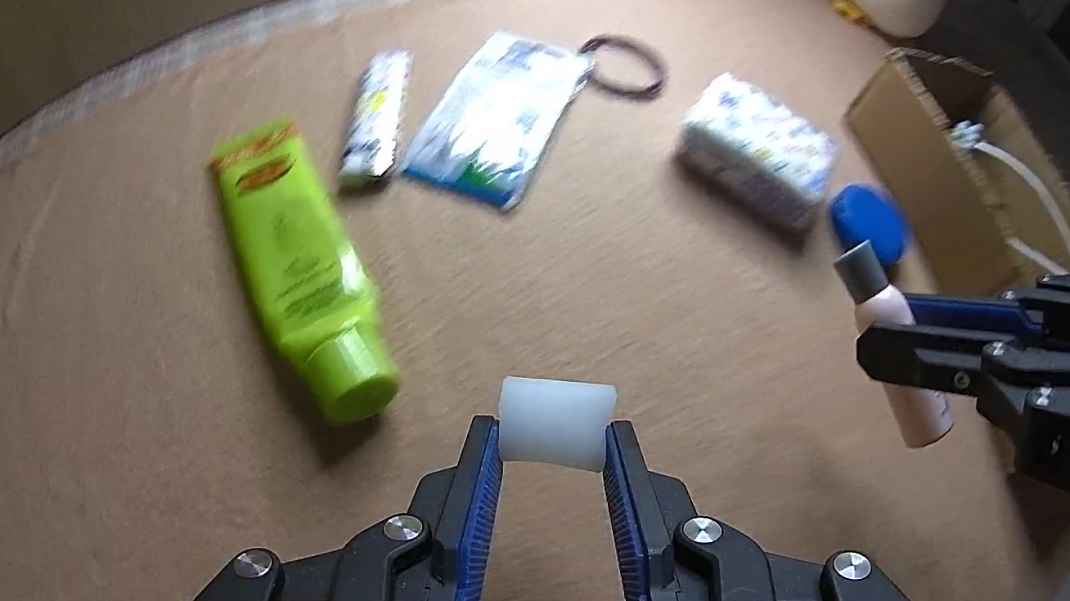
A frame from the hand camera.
The tan mat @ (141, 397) to the small white block @ (555, 422), how far (metres)? A rough figure will do. -> 0.17 m
is the small white block over 0.01 m wide
Answer yes or no. -> yes
